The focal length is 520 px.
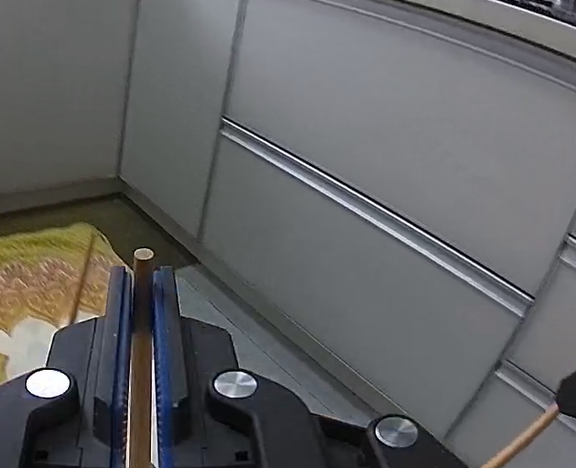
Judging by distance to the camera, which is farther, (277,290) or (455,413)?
(277,290)

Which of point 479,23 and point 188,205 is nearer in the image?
point 479,23

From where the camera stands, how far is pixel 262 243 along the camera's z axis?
109.6 cm

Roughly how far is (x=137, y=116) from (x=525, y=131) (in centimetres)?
100.1

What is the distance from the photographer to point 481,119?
71.9 cm

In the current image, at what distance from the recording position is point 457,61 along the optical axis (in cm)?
71.9

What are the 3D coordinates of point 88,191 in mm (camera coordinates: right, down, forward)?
(-568, -116, 1401)

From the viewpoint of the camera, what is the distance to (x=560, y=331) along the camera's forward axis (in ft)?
2.285

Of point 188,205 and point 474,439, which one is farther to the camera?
point 188,205

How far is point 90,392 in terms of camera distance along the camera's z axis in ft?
0.269

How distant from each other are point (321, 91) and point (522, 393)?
0.626 metres

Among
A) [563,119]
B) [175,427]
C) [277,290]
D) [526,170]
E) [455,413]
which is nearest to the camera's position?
[175,427]

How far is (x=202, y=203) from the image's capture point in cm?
120.8

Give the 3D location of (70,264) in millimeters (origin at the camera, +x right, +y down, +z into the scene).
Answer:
(-301, 48, 680)

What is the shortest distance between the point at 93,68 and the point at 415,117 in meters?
0.841

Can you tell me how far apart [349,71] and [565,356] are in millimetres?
586

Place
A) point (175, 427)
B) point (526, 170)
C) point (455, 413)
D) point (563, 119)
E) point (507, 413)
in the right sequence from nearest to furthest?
point (175, 427), point (563, 119), point (526, 170), point (507, 413), point (455, 413)

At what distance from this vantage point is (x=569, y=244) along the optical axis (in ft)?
2.189

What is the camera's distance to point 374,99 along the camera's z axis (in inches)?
32.86

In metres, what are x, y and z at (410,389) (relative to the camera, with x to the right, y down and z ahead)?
(0.235, 0.284, 0.907)

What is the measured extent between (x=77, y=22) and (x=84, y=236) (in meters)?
0.657

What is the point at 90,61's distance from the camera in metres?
1.184

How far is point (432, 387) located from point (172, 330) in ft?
2.842
